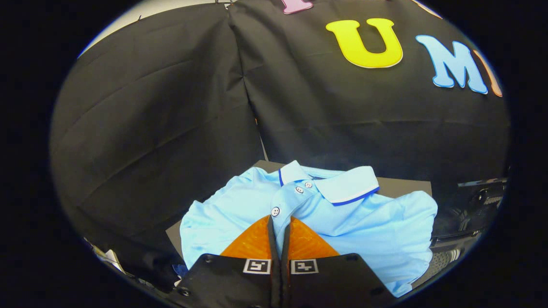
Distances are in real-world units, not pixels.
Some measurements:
what is distance between pixel [411, 129] and pixel [307, 96]
0.522 meters.
I'd like the distance from the camera to pixel [235, 77].
0.730 meters.
Can you tell how far pixel [411, 129] is from the camera?
0.501 meters.
What depth does the camera see pixel [237, 88] at?
0.746 meters.
i need the depth for pixel [307, 96]
0.691 meters.
I'm trying to figure out if pixel [223, 82] or pixel [253, 129] is closer to the camera. Which?
Pixel [223, 82].
What distance separates pixel [224, 143] from the camera?
0.737 meters.
